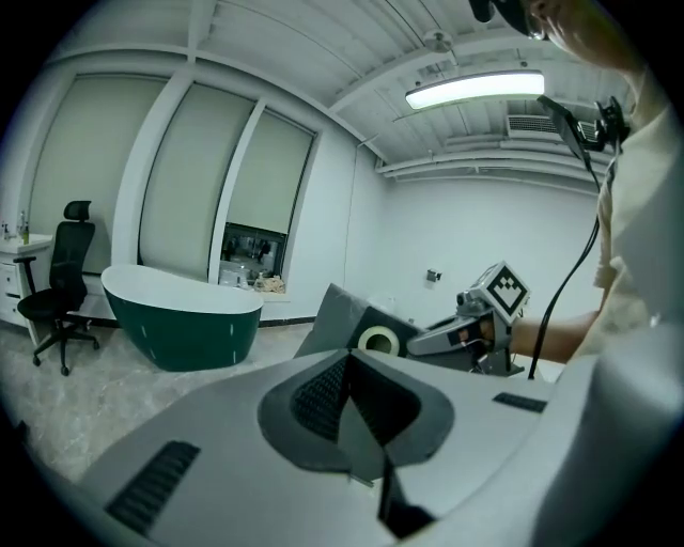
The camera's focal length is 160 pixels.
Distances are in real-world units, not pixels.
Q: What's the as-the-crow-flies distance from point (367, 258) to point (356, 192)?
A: 1.04 m
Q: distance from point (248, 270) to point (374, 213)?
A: 2.04 m
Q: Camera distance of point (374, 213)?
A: 2.53 m
